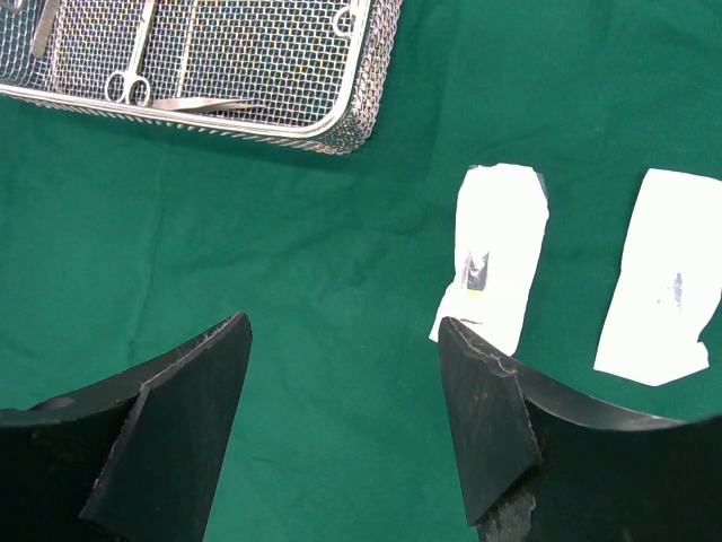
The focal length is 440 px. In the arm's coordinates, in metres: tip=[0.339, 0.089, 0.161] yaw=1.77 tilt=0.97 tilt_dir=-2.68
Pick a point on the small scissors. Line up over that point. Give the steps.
Small scissors: pixel (131, 79)
Where the gripper would land: (430, 311)
Offset right in the picture ≈ -0.245 m
Offset up in the picture ≈ 0.186 m
Picture right, in the arm's axes = (cos(yaw), sin(yaw)) = (cos(1.77), sin(1.77)) = (-0.198, 0.980)
Picture up, in the arm's axes = (-sin(yaw), cos(yaw)) = (-0.980, -0.198)
Move = offset right × picture right + offset up × picture up = -0.245 × (-0.198, 0.980) + 0.186 × (-0.980, -0.198) = (-0.134, -0.277) m
Goal = tip + move = (0.339, 0.089) + (-0.134, -0.277) = (0.205, -0.188) m
Distance to move = √((-0.134)² + (-0.277)²) = 0.308 m
Already lined up (within 0.02 m)? 0.308 ≥ 0.02, so no
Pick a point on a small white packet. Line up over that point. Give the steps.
Small white packet: pixel (502, 211)
Where the gripper would land: (430, 311)
Offset right in the picture ≈ 0.046 m
Offset up in the picture ≈ 0.059 m
Picture right, in the arm's axes = (cos(yaw), sin(yaw)) = (cos(1.77), sin(1.77)) = (-0.198, 0.980)
Picture up, in the arm's axes = (-sin(yaw), cos(yaw)) = (-0.980, -0.198)
Move = offset right × picture right + offset up × picture up = 0.046 × (-0.198, 0.980) + 0.059 × (-0.980, -0.198) = (-0.067, 0.033) m
Goal = tip + move = (0.339, 0.089) + (-0.067, 0.033) = (0.272, 0.122) m
Distance to move = √((-0.067)² + 0.033²) = 0.075 m
Already lined up (within 0.02 m)? 0.075 ≥ 0.02, so no
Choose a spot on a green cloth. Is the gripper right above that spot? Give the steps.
Green cloth: pixel (143, 232)
Where the gripper would land: (430, 311)
Offset right in the picture ≈ -0.241 m
Offset up in the picture ≈ 0.061 m
Picture right, in the arm's axes = (cos(yaw), sin(yaw)) = (cos(1.77), sin(1.77)) = (-0.198, 0.980)
Picture up, in the arm's axes = (-sin(yaw), cos(yaw)) = (-0.980, -0.198)
Move = offset right × picture right + offset up × picture up = -0.241 × (-0.198, 0.980) + 0.061 × (-0.980, -0.198) = (-0.012, -0.248) m
Goal = tip + move = (0.339, 0.089) + (-0.012, -0.248) = (0.327, -0.159) m
Distance to move = √((-0.012)² + (-0.248)²) = 0.248 m
Lined up (within 0.02 m)? 0.248 ≥ 0.02, so no
